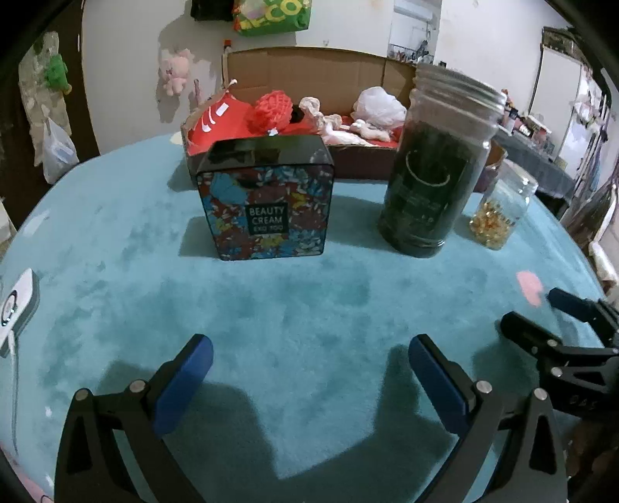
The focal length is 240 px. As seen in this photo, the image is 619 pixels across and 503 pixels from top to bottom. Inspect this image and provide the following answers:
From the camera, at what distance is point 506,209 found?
144 mm

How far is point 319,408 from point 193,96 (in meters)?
1.379

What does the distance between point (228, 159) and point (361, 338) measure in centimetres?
11.3

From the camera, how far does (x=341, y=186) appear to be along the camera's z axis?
8.28 inches

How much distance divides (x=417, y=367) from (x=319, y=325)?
54 mm

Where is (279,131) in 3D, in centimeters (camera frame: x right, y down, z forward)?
(-4.4, -19.5, 29.7)

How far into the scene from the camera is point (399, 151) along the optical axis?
0.425 feet

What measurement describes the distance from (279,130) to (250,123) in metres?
0.052

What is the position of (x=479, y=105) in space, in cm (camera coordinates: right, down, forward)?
(8.3, -8.0, 7.3)

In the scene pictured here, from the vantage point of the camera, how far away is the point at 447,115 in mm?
87

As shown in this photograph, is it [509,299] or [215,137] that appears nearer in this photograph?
[509,299]

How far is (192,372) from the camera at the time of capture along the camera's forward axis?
83mm

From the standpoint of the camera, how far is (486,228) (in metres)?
0.168

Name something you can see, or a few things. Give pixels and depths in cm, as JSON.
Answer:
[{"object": "red cloth", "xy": [217, 124], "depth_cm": 24.4}, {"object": "red knitted ball", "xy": [273, 109], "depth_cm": 25.9}, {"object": "tall dark-filled jar", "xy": [433, 170], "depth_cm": 11.2}, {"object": "white crumpled bag", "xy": [377, 105], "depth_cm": 30.5}, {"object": "teal blanket", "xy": [310, 290], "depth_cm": 13.5}, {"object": "cardboard box", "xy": [360, 159], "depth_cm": 19.4}]

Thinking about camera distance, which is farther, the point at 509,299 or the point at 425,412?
the point at 509,299

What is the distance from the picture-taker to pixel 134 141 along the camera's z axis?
0.968m

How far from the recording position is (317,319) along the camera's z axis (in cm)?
12.4

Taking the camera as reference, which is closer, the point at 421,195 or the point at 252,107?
the point at 421,195
